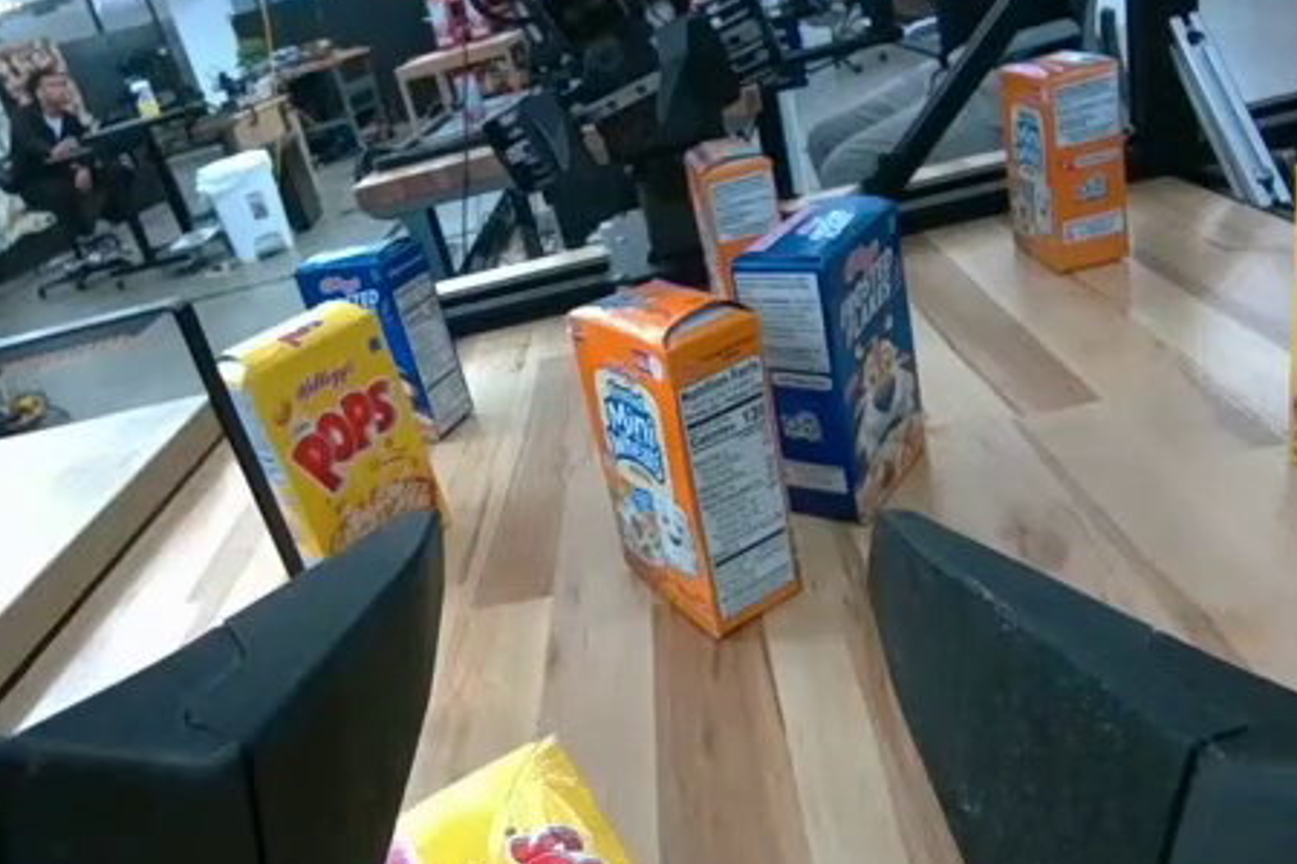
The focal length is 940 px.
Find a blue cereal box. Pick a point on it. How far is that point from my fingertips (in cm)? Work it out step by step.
Where the fingertips would meet: pixel (670, 556), depth ~ 11.0 cm
Blue cereal box: pixel (376, 273), depth ~ 55.4 cm
Forward = object depth - fingertip depth = 55.4 - 11.0 = 44.4 cm
Right of the fingertips ~ -13.2 cm
Down from the fingertips ~ -9.0 cm
Straight-line distance = sqrt(forward**2 + right**2 + down**2) = sqrt(44.4**2 + (-13.2)**2 + (-9.0)**2) = 47.2 cm
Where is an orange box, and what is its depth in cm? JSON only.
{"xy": [671, 345], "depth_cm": 31.5}
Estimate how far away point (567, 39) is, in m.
0.547
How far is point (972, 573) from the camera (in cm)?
8.6
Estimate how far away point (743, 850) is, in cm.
27.4
